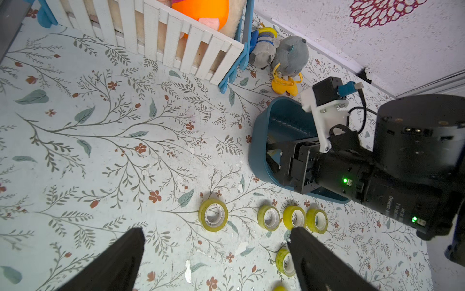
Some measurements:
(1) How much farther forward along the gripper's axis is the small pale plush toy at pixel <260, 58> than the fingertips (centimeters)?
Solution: Roughly 34.4 centimeters ahead of the tips.
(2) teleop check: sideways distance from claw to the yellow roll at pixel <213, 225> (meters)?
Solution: From here, 0.012 meters left.
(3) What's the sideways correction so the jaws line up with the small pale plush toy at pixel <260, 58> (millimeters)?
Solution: About 88 millimeters right, I think.
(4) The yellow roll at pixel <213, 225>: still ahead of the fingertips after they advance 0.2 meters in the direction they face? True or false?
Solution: false
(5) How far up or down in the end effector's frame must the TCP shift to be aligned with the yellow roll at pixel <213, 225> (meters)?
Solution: Shift 0.152 meters down.
